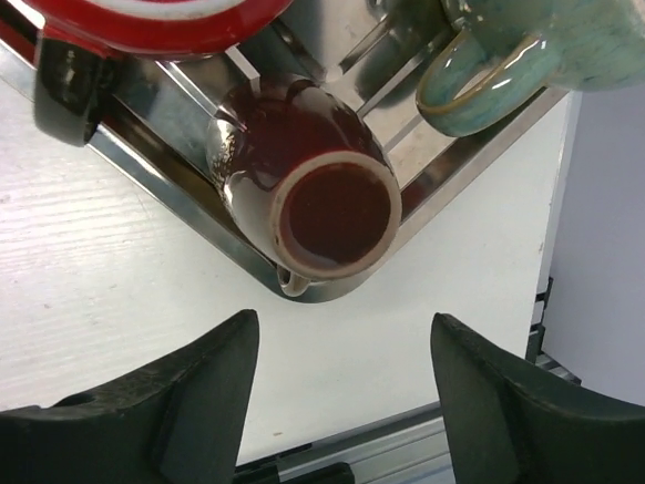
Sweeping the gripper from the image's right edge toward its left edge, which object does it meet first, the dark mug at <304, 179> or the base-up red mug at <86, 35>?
the dark mug

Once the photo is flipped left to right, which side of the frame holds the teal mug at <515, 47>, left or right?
left

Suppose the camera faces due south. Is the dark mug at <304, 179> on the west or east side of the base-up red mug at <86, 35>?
west

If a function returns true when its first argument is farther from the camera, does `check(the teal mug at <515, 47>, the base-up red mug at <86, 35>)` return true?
yes

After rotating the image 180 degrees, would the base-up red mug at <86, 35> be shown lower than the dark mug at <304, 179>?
yes

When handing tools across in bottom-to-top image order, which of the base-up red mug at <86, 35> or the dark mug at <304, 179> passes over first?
the dark mug

